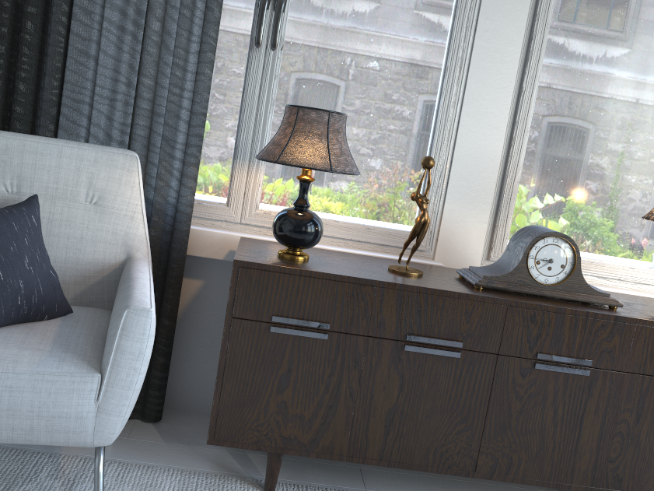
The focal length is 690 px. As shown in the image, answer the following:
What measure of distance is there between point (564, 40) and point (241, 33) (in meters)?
1.02

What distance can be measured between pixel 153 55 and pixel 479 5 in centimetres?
101

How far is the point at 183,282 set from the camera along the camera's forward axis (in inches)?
85.9

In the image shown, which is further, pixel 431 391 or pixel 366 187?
pixel 366 187

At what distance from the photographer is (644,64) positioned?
2209 millimetres

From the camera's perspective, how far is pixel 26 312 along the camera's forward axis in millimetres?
1584

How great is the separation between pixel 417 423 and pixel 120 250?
92cm

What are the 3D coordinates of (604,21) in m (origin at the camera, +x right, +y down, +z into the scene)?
(0.88, -0.71, 2.18)

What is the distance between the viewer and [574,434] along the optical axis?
6.00 ft

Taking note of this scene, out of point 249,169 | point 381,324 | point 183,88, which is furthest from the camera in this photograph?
point 249,169

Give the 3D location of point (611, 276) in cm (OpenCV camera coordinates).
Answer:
(93, 10, 228)

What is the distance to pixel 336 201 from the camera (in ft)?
7.23

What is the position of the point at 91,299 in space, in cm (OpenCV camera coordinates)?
(-65, 15, 188)

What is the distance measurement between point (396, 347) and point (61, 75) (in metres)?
1.21

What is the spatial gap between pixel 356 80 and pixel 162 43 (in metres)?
0.60

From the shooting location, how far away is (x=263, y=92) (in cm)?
210

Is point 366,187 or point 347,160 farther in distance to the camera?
point 366,187

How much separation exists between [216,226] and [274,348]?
583mm

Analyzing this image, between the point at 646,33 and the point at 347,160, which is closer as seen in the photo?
the point at 347,160

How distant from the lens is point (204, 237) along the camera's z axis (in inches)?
82.4

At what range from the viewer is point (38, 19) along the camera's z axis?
191 centimetres

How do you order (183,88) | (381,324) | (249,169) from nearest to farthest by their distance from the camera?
(381,324), (183,88), (249,169)

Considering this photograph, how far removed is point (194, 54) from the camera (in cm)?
198
